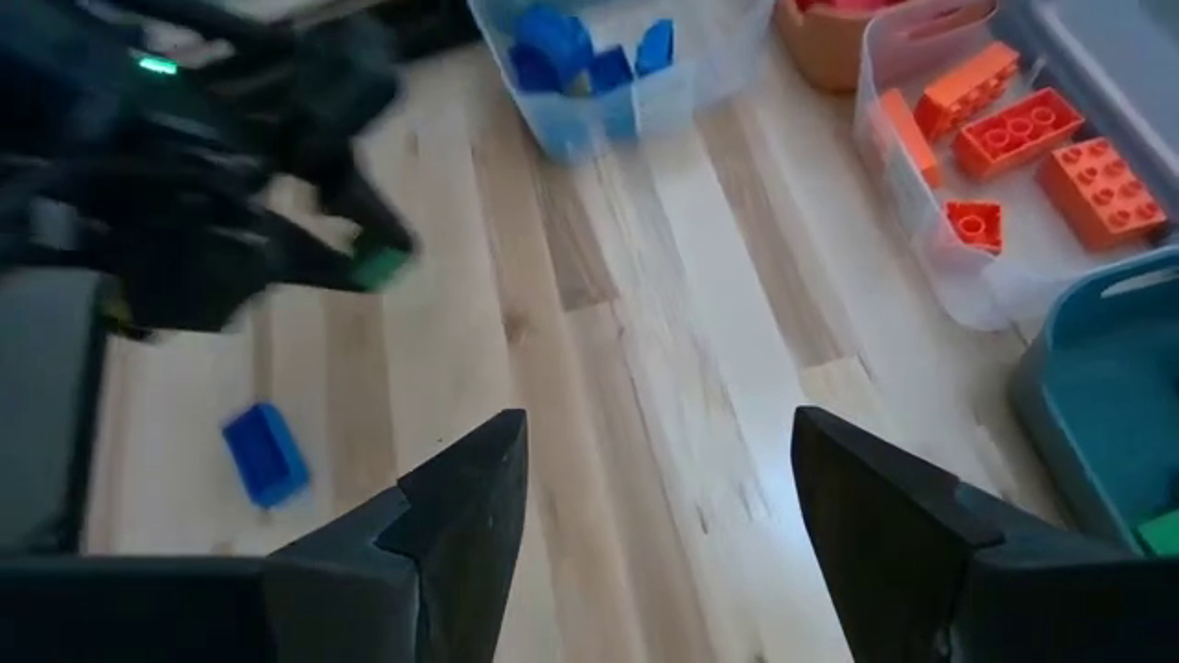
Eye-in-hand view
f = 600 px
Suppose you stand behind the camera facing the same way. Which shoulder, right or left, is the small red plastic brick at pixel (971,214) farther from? left
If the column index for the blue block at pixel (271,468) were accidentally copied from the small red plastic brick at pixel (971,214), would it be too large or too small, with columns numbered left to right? too large
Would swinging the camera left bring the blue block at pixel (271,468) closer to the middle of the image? yes
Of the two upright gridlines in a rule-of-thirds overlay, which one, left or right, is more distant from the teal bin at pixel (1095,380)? left
